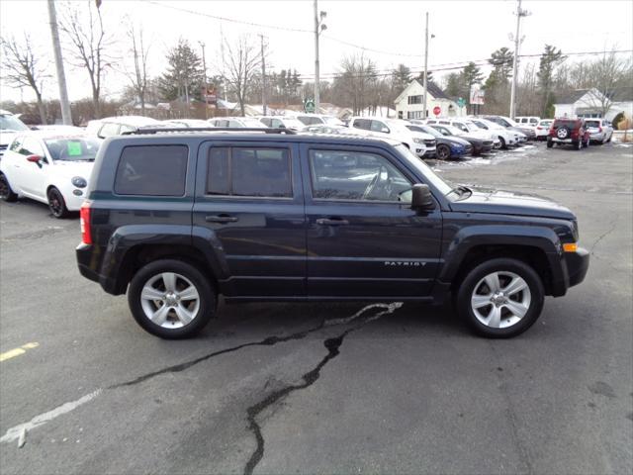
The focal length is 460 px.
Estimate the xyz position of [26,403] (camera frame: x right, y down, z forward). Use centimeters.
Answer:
(-200, 114, 314)

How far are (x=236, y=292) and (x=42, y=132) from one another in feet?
27.8

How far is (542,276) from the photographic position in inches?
162

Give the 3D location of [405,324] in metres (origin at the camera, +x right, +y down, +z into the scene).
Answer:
(0.85, 0.83, 4.38)

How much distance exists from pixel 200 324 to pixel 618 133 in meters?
54.6

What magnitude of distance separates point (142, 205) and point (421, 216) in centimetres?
233

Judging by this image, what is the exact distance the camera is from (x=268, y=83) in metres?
53.8

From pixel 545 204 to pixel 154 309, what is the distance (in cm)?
368

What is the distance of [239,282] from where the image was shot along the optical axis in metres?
3.95

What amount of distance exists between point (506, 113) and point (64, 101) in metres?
61.5

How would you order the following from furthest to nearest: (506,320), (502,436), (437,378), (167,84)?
(167,84) > (506,320) > (437,378) > (502,436)

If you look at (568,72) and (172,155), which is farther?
(568,72)

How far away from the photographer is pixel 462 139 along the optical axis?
75.2 ft

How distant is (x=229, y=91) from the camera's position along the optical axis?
153 feet

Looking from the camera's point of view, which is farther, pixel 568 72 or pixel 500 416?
pixel 568 72

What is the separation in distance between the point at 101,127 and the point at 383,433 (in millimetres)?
17337

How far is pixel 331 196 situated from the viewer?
382 cm

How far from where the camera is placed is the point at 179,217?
12.4 ft

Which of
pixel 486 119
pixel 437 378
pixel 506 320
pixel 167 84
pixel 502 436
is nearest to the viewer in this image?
pixel 502 436

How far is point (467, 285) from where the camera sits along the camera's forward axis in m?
3.96

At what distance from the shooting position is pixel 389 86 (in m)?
76.8

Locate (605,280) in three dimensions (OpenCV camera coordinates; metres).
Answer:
(3.54, 0.53, 5.57)
